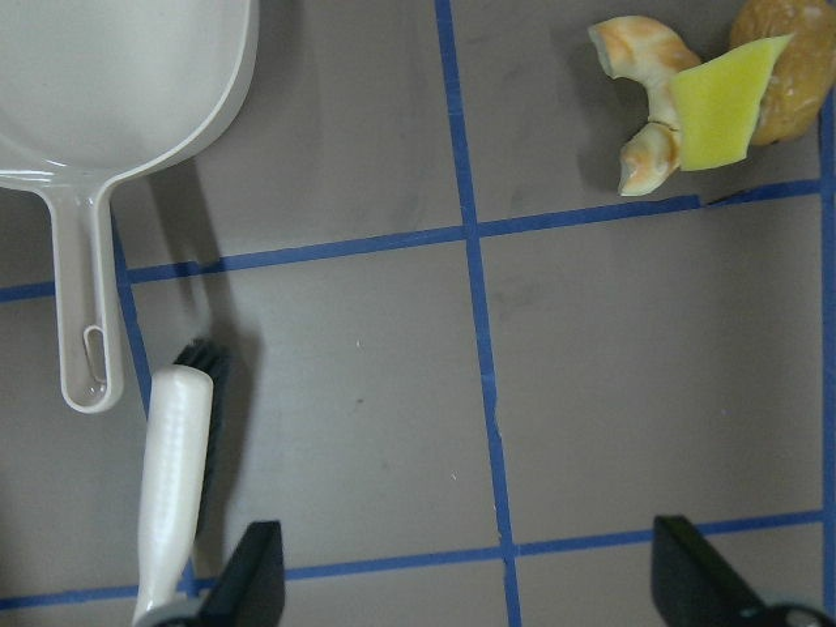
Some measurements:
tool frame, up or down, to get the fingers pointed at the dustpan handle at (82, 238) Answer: up
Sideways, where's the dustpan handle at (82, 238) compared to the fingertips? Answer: left: 8.2 inches
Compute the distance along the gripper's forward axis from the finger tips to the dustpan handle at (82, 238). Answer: 7.8 inches
